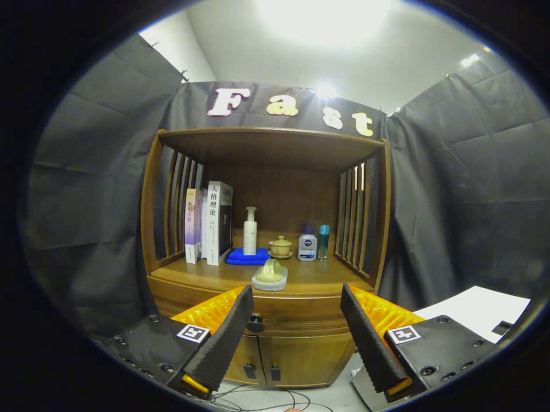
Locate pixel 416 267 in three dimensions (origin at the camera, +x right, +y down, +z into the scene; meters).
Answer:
(0.748, 0.379, 0.742)

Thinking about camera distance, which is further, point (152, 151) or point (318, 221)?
point (318, 221)

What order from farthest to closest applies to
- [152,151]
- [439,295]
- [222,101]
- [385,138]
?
[385,138]
[222,101]
[439,295]
[152,151]

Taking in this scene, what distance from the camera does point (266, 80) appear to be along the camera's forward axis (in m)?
1.130

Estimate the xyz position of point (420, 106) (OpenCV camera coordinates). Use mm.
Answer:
(989, -861, 847)

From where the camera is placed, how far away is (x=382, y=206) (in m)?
0.335

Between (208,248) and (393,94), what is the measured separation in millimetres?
1773

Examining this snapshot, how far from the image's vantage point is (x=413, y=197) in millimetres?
905

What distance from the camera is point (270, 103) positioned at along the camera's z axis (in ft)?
3.655

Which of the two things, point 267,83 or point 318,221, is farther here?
point 267,83

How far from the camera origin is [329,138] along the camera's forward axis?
0.358m

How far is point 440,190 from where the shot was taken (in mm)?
728

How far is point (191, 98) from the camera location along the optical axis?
0.981 metres

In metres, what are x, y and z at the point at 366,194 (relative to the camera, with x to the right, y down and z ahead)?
(0.226, -0.036, 0.428)

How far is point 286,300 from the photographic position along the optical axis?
32.2cm

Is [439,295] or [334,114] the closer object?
[439,295]

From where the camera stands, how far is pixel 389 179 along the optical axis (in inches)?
12.80

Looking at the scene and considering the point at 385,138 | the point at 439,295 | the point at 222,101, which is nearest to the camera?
the point at 439,295

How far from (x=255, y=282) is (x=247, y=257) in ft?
0.556

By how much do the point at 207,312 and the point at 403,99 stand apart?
6.115 ft

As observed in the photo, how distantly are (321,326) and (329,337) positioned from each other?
0.037m

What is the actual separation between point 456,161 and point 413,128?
1.626 feet

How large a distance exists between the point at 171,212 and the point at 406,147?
4.685ft
